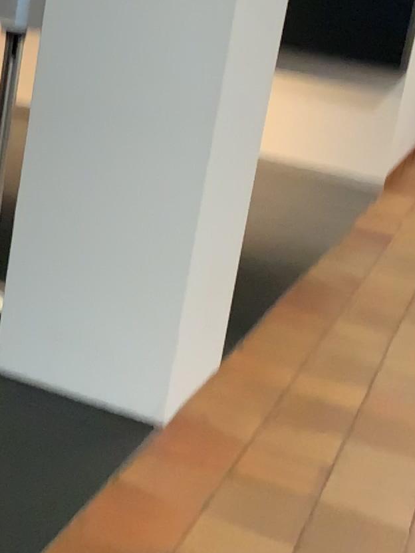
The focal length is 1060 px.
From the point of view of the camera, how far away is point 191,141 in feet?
9.90

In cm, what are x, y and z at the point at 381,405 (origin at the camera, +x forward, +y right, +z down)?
(353, 55, 41)

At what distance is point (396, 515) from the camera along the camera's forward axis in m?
2.85

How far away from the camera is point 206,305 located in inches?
132

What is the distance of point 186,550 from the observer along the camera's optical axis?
2.51 meters

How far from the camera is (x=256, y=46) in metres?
3.04

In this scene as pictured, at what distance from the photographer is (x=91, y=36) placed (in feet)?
9.95

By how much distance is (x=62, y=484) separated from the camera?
8.77 ft

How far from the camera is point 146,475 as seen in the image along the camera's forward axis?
9.18 feet

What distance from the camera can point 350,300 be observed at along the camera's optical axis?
14.7ft
